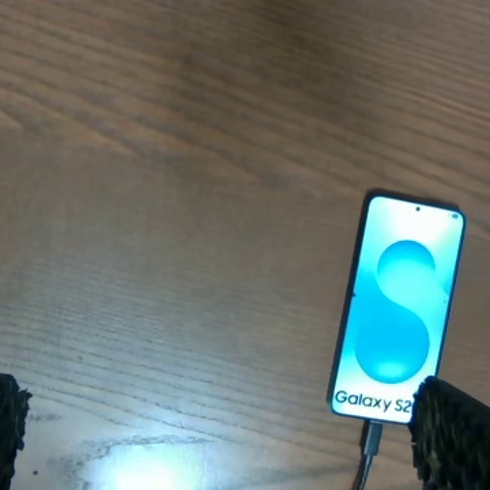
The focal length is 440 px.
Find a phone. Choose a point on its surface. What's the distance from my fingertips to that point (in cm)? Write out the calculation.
Where the fingertips would meet: at (217, 402), depth ≈ 9.5 cm
Phone: at (411, 226), depth ≈ 30.8 cm
Forward = object depth - fingertip depth = 30.8 - 9.5 = 21.3 cm
Right of the fingertips ≈ 13.3 cm
Down from the fingertips ≈ -4.7 cm
Total distance = sqrt(forward^2 + right^2 + down^2) = sqrt(21.3^2 + 13.3^2 + (-4.7)^2) = 25.5 cm
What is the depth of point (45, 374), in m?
0.291
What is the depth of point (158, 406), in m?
0.299
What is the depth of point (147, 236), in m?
0.296
